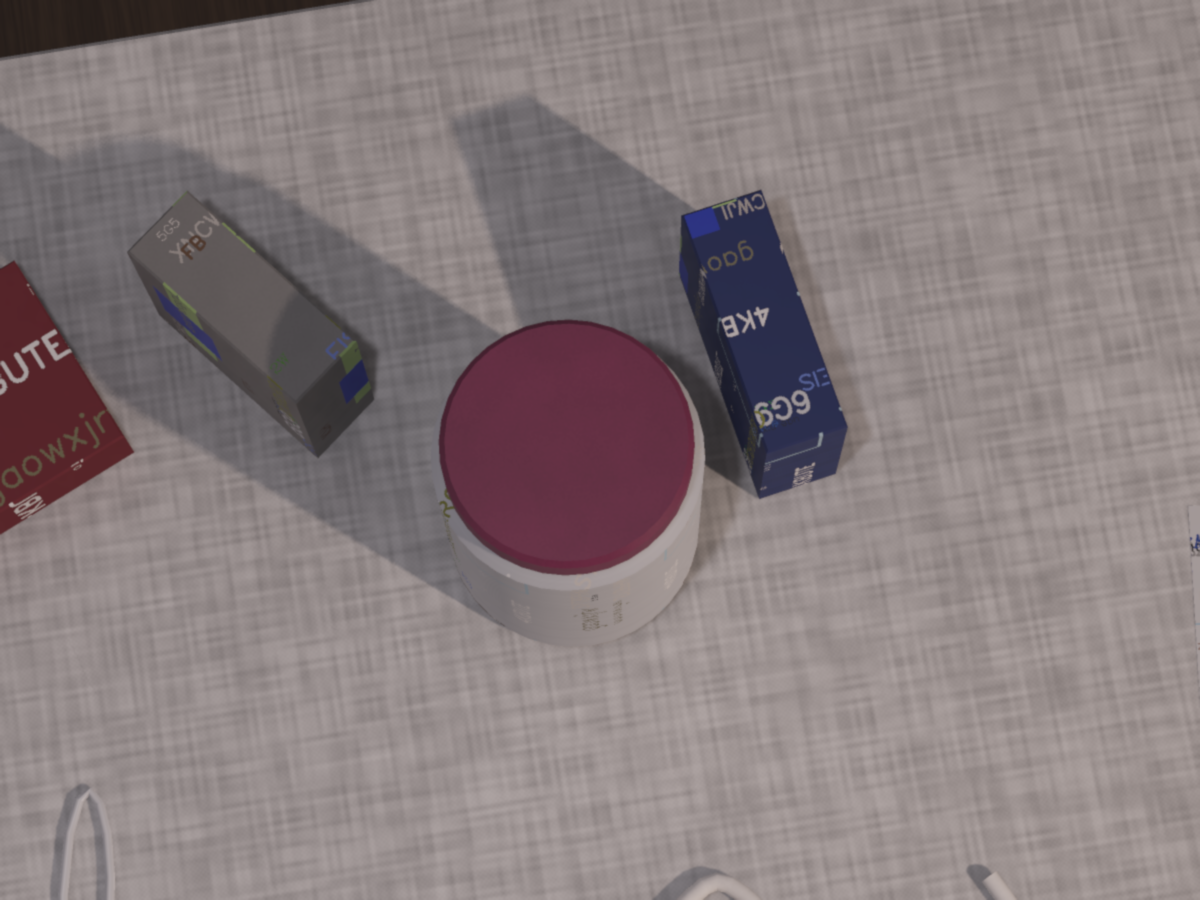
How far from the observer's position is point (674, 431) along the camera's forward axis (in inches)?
41.52

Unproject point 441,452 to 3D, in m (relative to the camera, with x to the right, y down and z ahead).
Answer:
(-0.051, 0.001, 1.055)

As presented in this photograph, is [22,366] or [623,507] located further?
[22,366]

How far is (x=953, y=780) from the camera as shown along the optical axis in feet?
3.795

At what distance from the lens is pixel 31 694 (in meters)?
1.167

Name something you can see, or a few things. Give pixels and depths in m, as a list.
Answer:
- box [252,324]: 1.115 m

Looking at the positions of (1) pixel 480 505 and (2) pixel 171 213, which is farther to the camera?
(2) pixel 171 213

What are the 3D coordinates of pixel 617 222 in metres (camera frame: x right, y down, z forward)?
(0.006, -0.083, 1.206)

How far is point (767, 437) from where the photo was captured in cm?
111.3

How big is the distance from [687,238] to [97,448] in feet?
0.724

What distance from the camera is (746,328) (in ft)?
3.680

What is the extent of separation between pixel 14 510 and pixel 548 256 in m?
0.213

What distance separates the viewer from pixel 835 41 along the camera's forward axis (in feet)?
4.007

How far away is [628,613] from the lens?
112.7 centimetres

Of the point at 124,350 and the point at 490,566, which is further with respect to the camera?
the point at 124,350

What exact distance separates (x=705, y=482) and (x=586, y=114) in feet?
0.478

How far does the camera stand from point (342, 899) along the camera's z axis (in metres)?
1.149

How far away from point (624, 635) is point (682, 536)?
94mm
